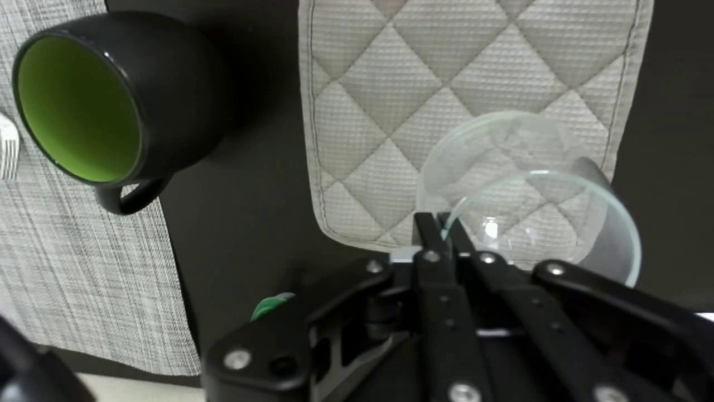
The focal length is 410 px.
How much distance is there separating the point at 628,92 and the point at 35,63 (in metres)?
0.34

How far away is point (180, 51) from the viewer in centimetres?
25.0

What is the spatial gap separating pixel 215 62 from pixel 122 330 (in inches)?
14.11

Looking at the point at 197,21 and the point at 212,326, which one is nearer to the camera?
the point at 197,21

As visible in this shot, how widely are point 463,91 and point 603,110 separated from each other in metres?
0.08

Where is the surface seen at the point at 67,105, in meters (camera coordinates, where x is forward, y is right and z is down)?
(0.252, -0.180, -0.060)

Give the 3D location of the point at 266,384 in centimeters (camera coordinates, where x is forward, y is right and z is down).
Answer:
(8.5, -1.9, 3.8)

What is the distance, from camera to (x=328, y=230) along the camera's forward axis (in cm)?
33.8

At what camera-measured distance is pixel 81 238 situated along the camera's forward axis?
0.43 m

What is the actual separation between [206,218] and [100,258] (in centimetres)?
15.5

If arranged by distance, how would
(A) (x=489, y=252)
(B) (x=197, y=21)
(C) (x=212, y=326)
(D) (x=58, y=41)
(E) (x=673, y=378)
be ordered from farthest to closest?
(C) (x=212, y=326) > (B) (x=197, y=21) > (D) (x=58, y=41) > (A) (x=489, y=252) > (E) (x=673, y=378)

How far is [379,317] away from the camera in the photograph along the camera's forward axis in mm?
123

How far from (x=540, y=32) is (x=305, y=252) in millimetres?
242

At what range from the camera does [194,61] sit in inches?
10.08

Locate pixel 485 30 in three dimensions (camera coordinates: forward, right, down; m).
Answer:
(0.247, 0.076, -0.104)

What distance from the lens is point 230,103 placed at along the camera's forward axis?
11.35 inches

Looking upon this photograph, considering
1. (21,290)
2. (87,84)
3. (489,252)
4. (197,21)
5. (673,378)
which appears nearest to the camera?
(673,378)

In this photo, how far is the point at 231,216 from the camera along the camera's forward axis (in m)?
0.36

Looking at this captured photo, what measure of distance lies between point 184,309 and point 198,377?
386mm

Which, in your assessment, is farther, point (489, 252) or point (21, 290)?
point (21, 290)

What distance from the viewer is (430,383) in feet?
0.24

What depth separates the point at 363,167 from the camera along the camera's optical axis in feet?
1.01

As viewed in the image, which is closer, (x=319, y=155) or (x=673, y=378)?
(x=673, y=378)
